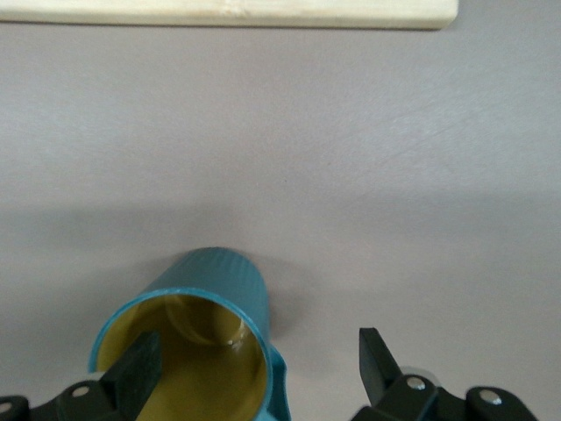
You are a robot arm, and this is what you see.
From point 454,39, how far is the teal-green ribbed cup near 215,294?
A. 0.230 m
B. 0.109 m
A. 0.230 m
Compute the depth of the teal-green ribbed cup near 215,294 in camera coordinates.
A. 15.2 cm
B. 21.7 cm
A. 15.2 cm
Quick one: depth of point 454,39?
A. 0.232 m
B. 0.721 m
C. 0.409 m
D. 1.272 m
A. 0.232 m
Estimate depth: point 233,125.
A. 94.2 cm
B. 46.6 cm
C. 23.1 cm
C. 23.1 cm
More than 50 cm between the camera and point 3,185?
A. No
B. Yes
A. No
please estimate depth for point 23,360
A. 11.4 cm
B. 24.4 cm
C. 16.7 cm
B. 24.4 cm
